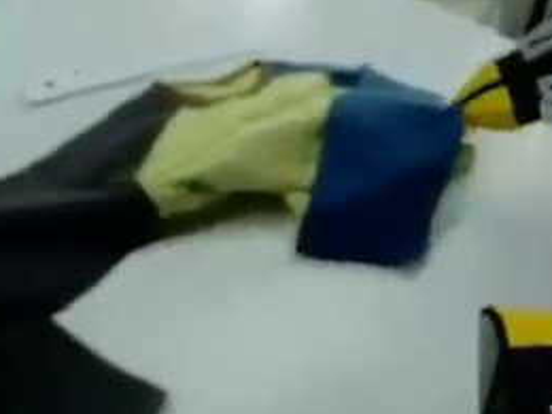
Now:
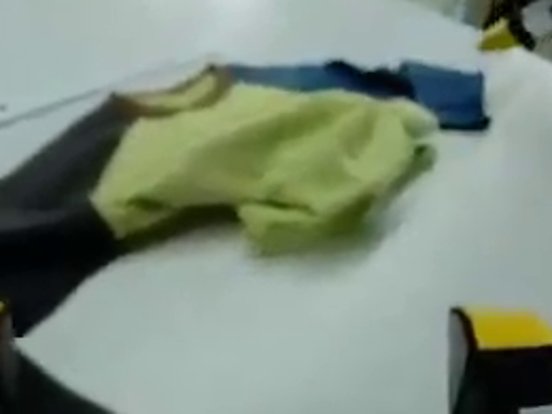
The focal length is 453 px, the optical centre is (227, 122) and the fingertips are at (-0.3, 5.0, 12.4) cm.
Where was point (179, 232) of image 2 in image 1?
[225, 216]
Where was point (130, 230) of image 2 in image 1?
[176, 211]
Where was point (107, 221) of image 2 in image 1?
[153, 201]
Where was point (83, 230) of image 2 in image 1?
[127, 208]
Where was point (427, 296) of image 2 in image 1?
[461, 296]
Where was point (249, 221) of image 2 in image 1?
[295, 209]
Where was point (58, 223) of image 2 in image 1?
[100, 202]
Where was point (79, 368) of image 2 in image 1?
[120, 343]
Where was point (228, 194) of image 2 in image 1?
[275, 181]
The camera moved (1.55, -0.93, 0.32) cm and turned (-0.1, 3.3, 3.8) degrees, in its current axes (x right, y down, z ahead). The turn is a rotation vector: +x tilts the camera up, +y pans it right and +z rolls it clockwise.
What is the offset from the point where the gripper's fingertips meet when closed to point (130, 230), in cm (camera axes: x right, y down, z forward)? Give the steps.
Same point in image 1: (176, 211)
Lens distortion: too large to triangulate
Depth by eye ≈ 26.7 cm
Right of the camera ≈ -5.9 cm
Down from the camera ≈ 6.6 cm
From the fingertips = (right, down, depth) - fingertips = (-5.9, 6.6, 26.7) - (-0.3, 5.0, 12.4) = (-5.6, 1.6, 14.3) cm
If I closed now, would that point be between the fingertips? no
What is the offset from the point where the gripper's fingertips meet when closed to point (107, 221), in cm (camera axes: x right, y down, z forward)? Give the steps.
Same point in image 1: (153, 201)
Lens distortion: too large to triangulate
Depth by eye ≈ 26.0 cm
Right of the camera ≈ -7.2 cm
Down from the camera ≈ 5.9 cm
From the fingertips = (right, down, depth) - fingertips = (-7.2, 5.9, 26.0) - (-0.3, 5.0, 12.4) = (-6.9, 0.9, 13.6) cm
If I closed now, would that point be between the fingertips? no
